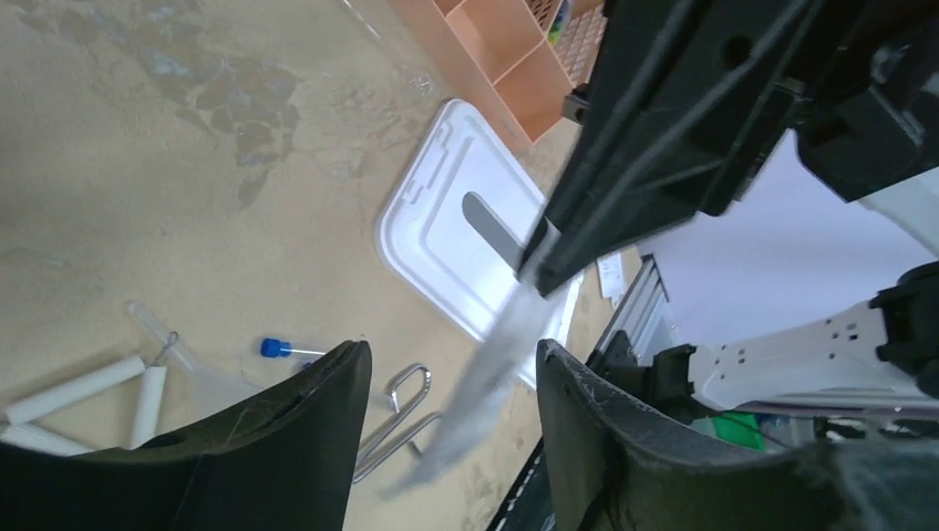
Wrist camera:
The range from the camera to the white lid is 47.9 centimetres.
